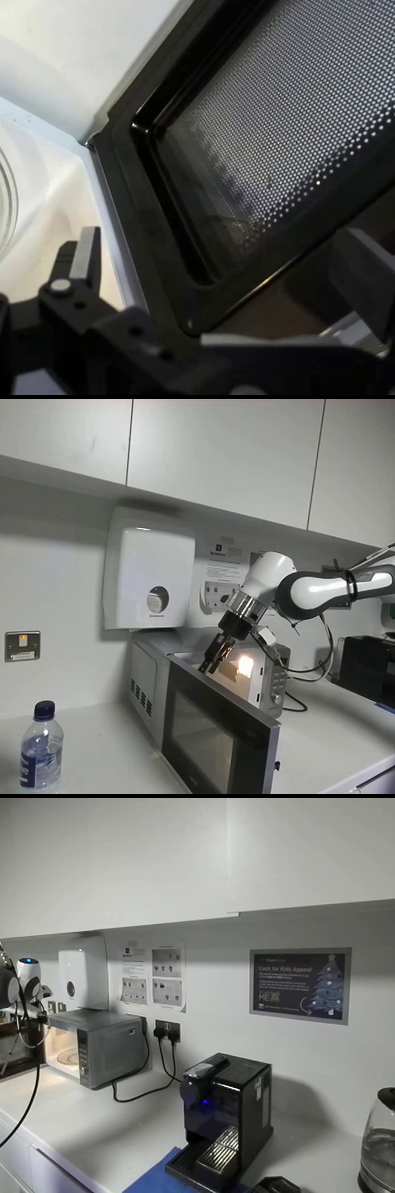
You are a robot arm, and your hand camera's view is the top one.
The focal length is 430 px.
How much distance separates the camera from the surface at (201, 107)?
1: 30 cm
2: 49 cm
1
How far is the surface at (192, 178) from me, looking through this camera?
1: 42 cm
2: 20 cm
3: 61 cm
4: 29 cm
4
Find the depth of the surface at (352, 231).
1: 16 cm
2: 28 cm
1
